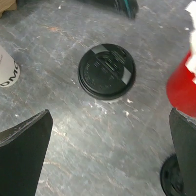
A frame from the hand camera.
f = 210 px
Note to self: check how much farther the spot at pixel (69,81) is from the camera than the spot at pixel (11,134).
1: 108 mm
2: 191 mm
3: 61 mm
4: 338 mm
4
I'd like to know the distance between the spot at pixel (11,134) and the spot at pixel (169,111).
1: 353 mm
2: 233 mm
1
What's the distance from my viewpoint to the spot at pixel (73,186)?
1: 707 mm
2: 1268 mm
3: 394 mm
4: 220 mm
3
